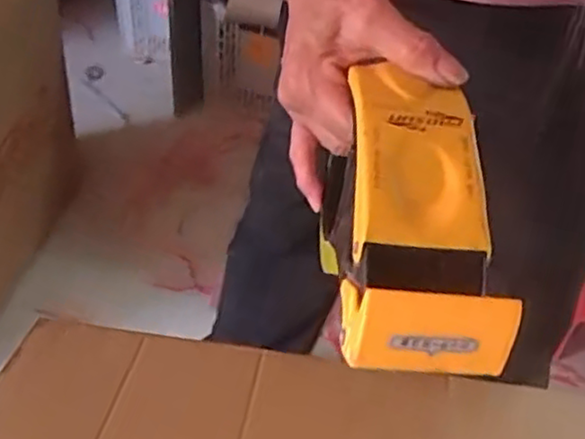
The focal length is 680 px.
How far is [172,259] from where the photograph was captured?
1.59 meters

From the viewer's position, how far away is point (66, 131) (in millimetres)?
1479

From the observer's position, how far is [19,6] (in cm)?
131.9

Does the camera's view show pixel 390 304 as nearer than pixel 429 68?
Yes

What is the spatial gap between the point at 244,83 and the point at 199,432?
1.43m

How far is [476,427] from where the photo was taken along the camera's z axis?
480 mm

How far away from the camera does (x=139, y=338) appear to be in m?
0.53

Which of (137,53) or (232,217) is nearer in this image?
(232,217)

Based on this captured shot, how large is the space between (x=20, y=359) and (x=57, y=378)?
37 mm

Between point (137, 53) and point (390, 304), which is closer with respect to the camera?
point (390, 304)

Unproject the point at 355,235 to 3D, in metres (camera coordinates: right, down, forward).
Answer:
(0.028, 0.007, 0.301)

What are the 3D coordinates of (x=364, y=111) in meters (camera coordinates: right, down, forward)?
(0.033, -0.050, 0.315)

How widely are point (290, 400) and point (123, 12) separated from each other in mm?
1930

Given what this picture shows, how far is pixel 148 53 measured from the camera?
2232 mm

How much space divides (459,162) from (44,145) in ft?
3.91

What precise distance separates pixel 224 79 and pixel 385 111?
1530 mm

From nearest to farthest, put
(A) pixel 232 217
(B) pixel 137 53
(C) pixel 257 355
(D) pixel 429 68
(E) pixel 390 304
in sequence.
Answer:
(E) pixel 390 304 → (D) pixel 429 68 → (C) pixel 257 355 → (A) pixel 232 217 → (B) pixel 137 53

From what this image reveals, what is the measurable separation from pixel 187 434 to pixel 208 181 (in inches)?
50.90

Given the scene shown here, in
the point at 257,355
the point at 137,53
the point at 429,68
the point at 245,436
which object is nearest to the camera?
the point at 429,68

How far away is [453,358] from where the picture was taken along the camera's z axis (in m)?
0.28

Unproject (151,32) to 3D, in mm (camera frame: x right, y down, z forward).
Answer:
(-457, -605, 2207)

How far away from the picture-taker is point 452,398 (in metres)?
0.50

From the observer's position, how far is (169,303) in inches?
60.50
